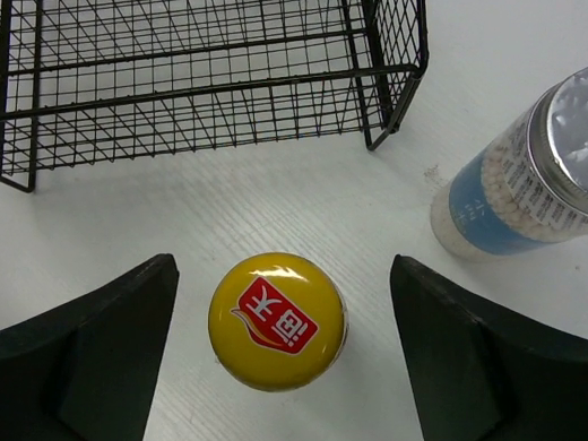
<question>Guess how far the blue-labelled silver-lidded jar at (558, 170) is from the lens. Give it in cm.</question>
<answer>Estimated at 15.8 centimeters.</answer>
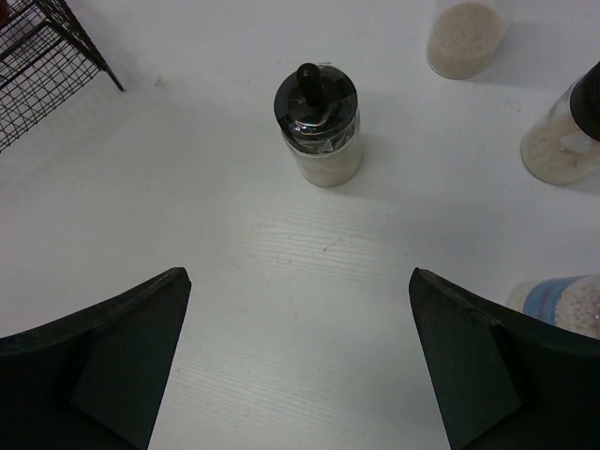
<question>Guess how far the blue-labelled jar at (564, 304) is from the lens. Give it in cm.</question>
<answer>Estimated at 22.2 centimeters.</answer>
